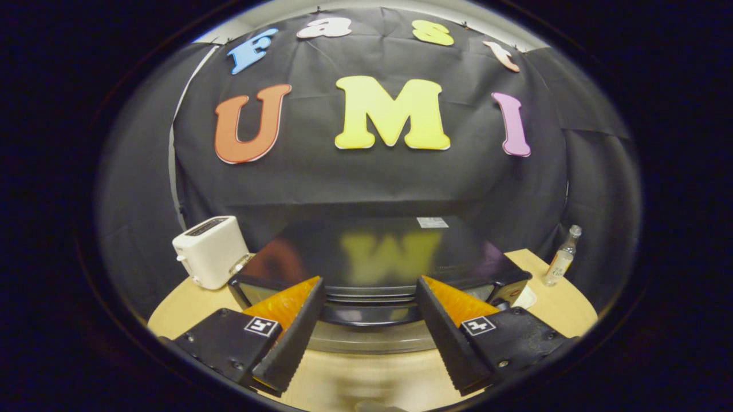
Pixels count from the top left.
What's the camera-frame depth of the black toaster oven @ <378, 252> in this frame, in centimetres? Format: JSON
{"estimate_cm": 22.1}
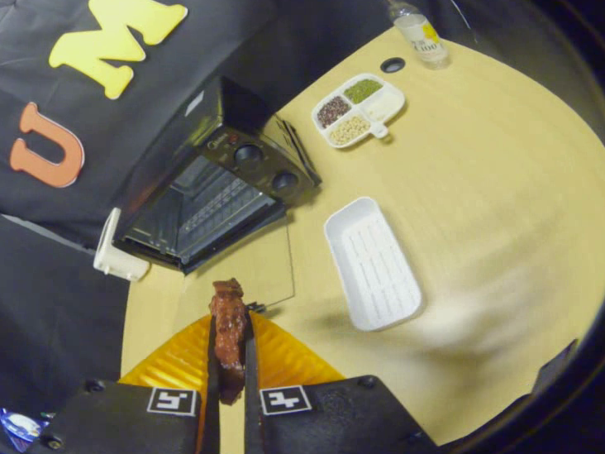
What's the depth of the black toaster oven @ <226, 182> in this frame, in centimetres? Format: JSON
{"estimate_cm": 51.2}
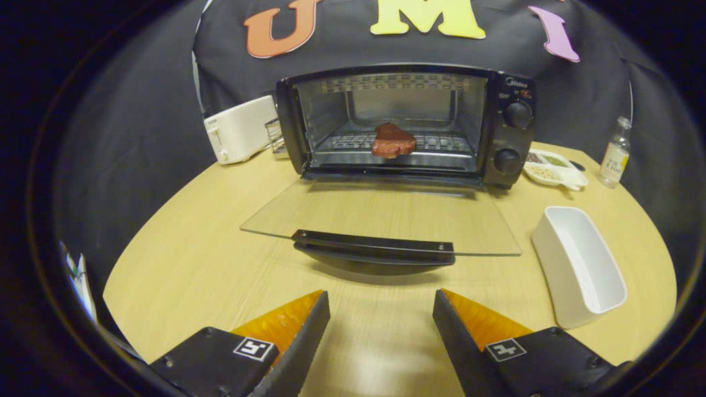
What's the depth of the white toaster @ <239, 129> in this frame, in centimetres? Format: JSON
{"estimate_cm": 47.7}
